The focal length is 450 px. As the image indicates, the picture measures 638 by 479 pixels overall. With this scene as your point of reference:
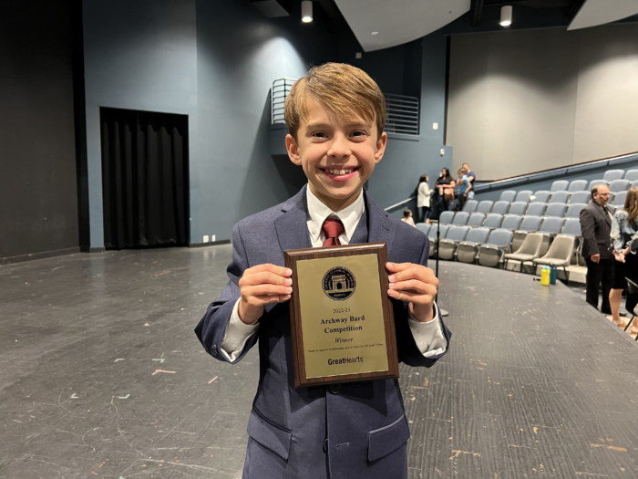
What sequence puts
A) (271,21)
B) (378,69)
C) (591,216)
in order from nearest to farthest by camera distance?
1. (591,216)
2. (271,21)
3. (378,69)

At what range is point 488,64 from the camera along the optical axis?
11.1 m

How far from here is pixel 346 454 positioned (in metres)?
0.80

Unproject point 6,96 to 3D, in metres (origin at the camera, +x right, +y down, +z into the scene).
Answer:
(-4.28, -1.96, 6.12)

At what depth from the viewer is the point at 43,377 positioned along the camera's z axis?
101 inches

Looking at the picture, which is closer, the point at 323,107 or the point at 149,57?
the point at 323,107

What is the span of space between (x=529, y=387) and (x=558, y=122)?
1031cm

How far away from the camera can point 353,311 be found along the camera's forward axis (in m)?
0.79

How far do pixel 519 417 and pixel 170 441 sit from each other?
162 cm

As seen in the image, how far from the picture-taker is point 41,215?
266 inches

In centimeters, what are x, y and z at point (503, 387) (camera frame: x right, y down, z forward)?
(102, 82, 247)

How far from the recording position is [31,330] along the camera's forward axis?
3.35 metres

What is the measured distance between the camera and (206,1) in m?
7.92

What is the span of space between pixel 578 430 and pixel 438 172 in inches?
364

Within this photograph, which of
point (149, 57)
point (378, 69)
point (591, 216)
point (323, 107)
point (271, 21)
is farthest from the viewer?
point (378, 69)

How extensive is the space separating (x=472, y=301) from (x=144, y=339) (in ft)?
9.74

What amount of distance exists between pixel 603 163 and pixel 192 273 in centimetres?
820

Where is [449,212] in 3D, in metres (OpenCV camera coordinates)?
(2.60, -0.54, 8.88)

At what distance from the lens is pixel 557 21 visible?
10188mm

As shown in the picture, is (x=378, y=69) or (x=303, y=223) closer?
(x=303, y=223)

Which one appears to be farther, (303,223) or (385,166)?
(385,166)

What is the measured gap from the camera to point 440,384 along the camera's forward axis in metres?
2.52

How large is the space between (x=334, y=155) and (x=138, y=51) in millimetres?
7730
